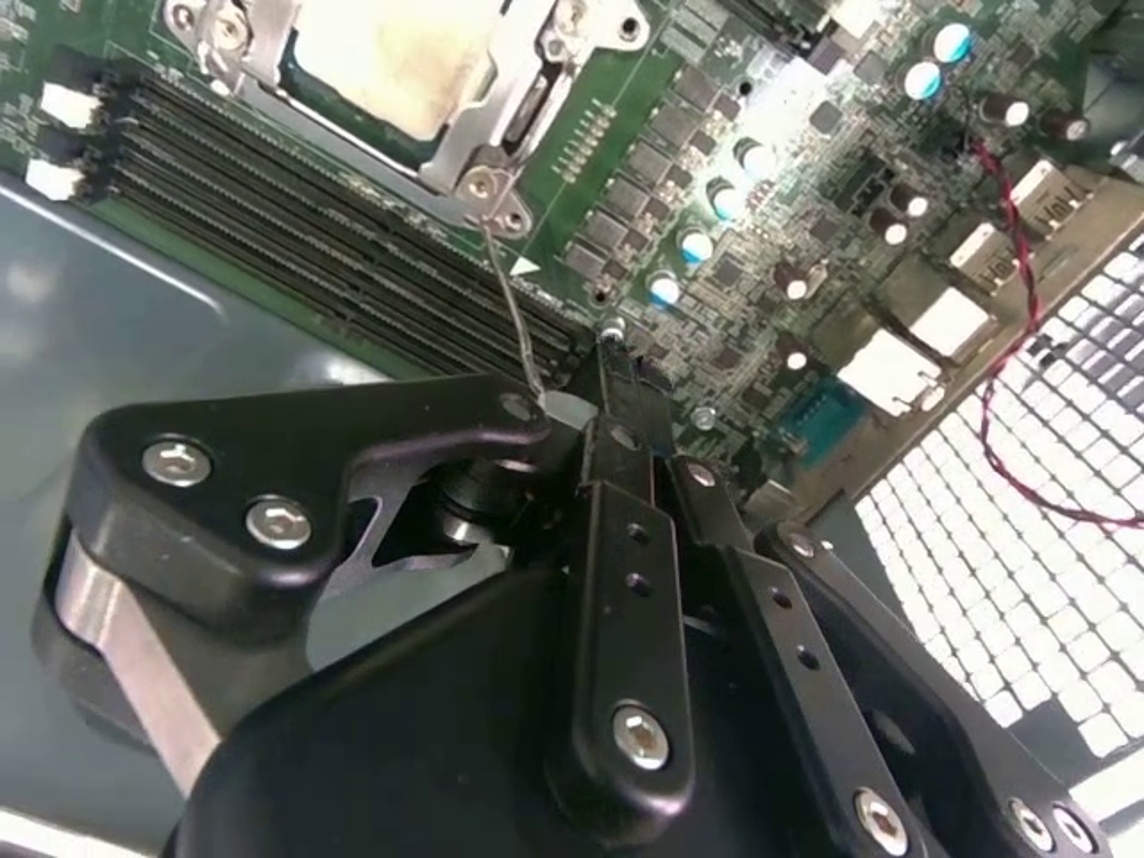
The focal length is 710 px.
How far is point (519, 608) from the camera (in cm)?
8.0
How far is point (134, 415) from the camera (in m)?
0.072
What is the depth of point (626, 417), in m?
0.132
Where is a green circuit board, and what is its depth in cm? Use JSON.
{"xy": [649, 126], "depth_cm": 17.9}
